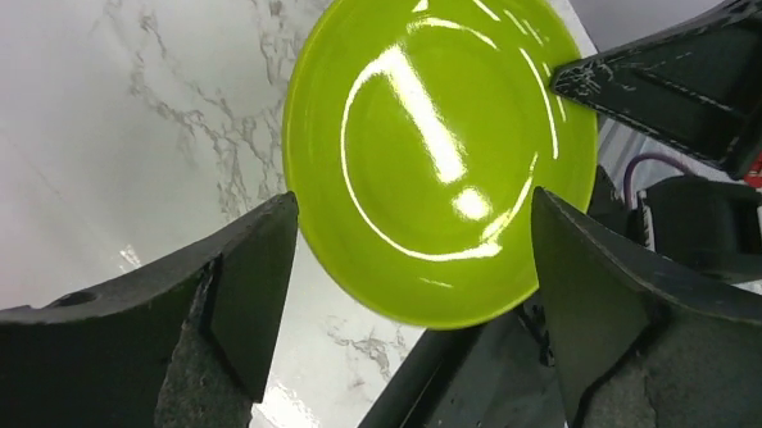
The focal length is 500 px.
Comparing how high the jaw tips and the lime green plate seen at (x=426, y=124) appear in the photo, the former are lower.
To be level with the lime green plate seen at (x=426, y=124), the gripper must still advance 6 centimeters.
